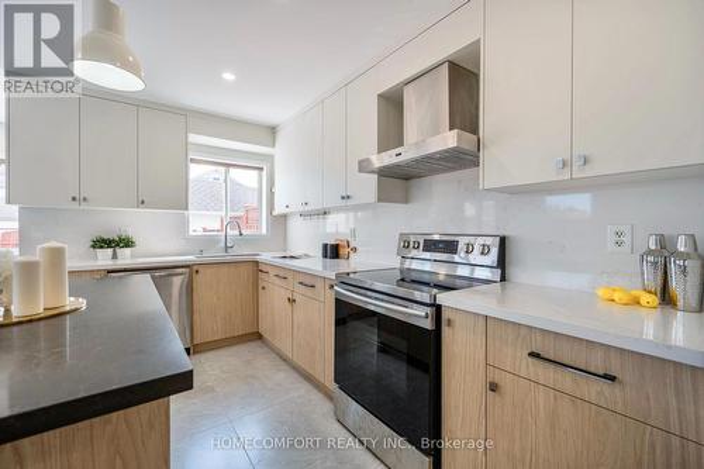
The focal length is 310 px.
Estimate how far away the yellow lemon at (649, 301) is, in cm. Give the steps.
Edge pixels: (638, 301), (659, 301)
Real size ≈ 7.7 cm
Size in pixels = 659 - 638 = 21 px
Distance from the camera = focal length * real size / size in pixels = 310 * 7.7 / 21 = 113.7 cm
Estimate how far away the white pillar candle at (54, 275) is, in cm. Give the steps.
Edge pixels: (51, 241), (55, 308)
Real size ≈ 21.6 cm
Size in pixels = sqrt((55 - 51)^2 + (308 - 241)^2) = 67 px
Distance from the camera = focal length * real size / size in pixels = 310 * 21.6 / 67 = 99.9 cm
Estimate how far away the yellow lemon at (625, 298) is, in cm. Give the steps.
Edge pixels: (612, 298), (637, 299)
Real size ≈ 9.1 cm
Size in pixels = sqrt((637 - 612)^2 + (299 - 298)^2) = 25 px
Distance from the camera = focal length * real size / size in pixels = 310 * 9.1 / 25 = 112.8 cm
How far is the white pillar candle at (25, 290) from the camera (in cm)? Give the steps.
Edge pixels: (26, 256), (27, 316)
Real size ≈ 17.5 cm
Size in pixels = sqrt((27 - 26)^2 + (316 - 256)^2) = 60 px
Distance from the camera = focal length * real size / size in pixels = 310 * 17.5 / 60 = 90.4 cm
